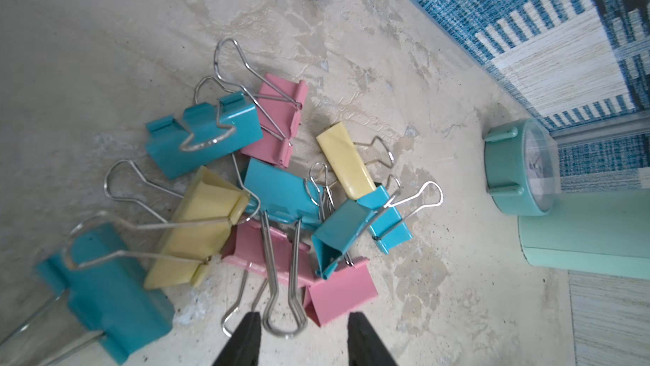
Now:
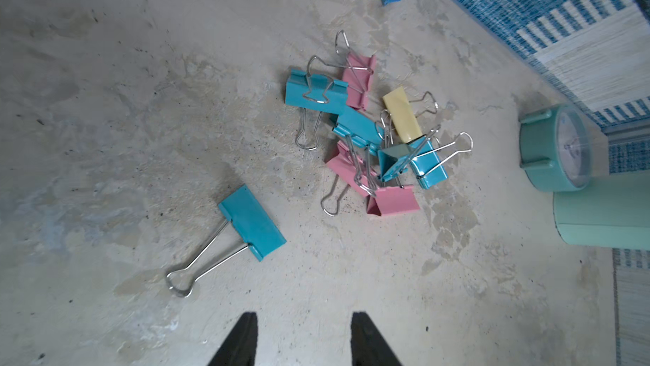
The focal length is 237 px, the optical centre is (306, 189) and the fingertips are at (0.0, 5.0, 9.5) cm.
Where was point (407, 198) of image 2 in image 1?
[359, 282]
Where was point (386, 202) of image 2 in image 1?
[327, 302]
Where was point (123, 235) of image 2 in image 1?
out of view
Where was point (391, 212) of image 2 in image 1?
[337, 318]
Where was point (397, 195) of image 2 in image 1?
[344, 280]
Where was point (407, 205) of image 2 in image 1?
[360, 298]
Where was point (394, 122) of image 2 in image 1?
[336, 170]
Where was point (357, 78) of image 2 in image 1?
[274, 117]
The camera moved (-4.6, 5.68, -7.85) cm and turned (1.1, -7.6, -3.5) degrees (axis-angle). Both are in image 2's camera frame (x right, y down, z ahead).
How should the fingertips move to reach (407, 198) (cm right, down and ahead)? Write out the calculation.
In image 1: (359, 282)
Lens distortion: small
Without the rotation = (359, 282) rotated by (-1.1, 7.6, 3.5) degrees = (387, 295)
Shift in y = 295 - 198 = 97 px
Pixels from centre = 295 - 189 = 106 px
Depth = (focal length × move down - pixels from centre × move ahead) / shift = (237 × 5.68 - 106 × (-7.85)) / 97 = (1346.16 - (-832.1)) / 97 = 2178.26 / 97 = 22.5 cm
Right of the camera = (x - centre x) × depth / focal length = (407 - 306) × 22.5 / 237 = 9.6 cm
Down from the camera = (y - centre y) × depth / focal length = (198 - 189) × 22.5 / 237 = 0.9 cm
From the fingertips = (right, down, depth) - fingertips = (9.6, 0.9, 22.5) - (0.0, 5.0, 9.5) = (9.6, -4.1, 13.0) cm
Would closing now pinch that exact spot? no
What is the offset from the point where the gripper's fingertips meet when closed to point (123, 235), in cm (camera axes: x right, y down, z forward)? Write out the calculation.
In image 1: out of view, so can't triangulate
Depth ≈ 15.0 cm
Right of the camera = (x - centre x) × depth / focal length = (123 - 306) × 15.0 / 237 = -11.6 cm
Down from the camera = (y - centre y) × depth / focal length = (235 - 189) × 15.0 / 237 = 2.9 cm
From the fingertips = (right, down, depth) - fingertips = (-11.6, 2.9, 15.0) - (0.0, 5.0, 9.5) = (-11.6, -2.1, 5.5) cm
Would closing now pinch that exact spot? no
